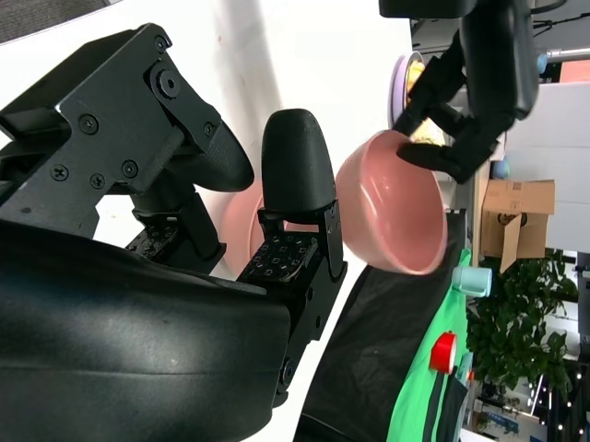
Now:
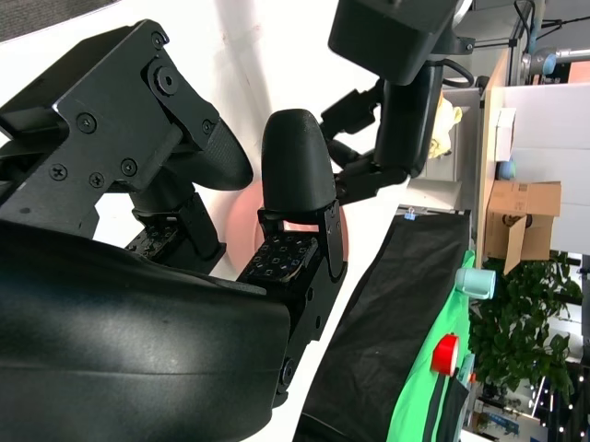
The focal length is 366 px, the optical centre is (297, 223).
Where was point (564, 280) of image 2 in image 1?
[560, 278]
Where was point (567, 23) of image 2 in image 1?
[557, 24]
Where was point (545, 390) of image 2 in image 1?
[543, 388]
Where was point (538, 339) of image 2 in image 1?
[536, 337]
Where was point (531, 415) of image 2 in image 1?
[530, 414]
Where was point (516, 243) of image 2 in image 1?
[512, 241]
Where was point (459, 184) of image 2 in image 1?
[454, 184]
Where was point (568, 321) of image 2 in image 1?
[564, 319]
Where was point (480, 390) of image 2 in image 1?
[479, 390]
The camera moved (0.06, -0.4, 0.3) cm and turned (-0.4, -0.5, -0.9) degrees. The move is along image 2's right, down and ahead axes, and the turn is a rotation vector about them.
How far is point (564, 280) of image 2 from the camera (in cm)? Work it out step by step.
In image 1: (560, 278)
Lens distortion: small
Without the rotation = (560, 278) rotated by (0.4, 0.5, 0.9) degrees = (564, 280)
Parallax in x = 564 - 564 = 0 px, too small to triangulate
Depth ≈ 341.2 cm
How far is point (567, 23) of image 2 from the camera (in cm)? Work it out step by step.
In image 1: (557, 24)
Lens distortion: small
Without the rotation = (557, 24) rotated by (0.4, 0.5, 0.9) degrees = (566, 24)
Parallax in x = 566 - 567 = -1 px, too small to triangulate
Depth ≈ 239.1 cm
